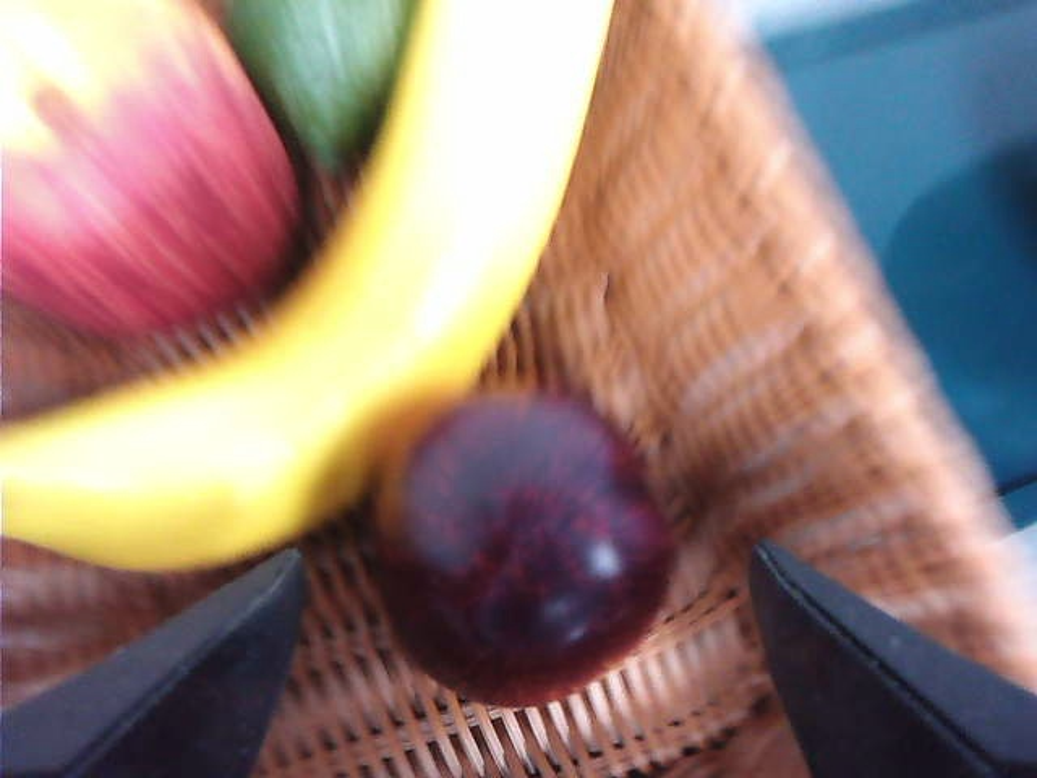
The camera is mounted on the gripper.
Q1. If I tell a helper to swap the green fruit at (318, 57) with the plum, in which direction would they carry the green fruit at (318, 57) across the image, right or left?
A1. Right.

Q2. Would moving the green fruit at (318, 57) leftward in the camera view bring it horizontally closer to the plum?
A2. No.

